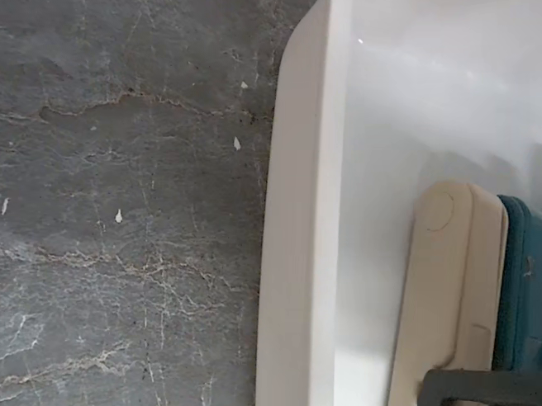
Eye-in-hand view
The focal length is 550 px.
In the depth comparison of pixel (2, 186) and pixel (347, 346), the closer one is pixel (2, 186).
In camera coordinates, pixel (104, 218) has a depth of 201 millimeters.
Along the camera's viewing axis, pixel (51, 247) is 191 millimeters out.
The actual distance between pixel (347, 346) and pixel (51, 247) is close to 125 millimeters.
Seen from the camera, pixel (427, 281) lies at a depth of 233 millimeters.
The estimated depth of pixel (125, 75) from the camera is 215 millimeters.
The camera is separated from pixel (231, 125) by 232 millimeters.
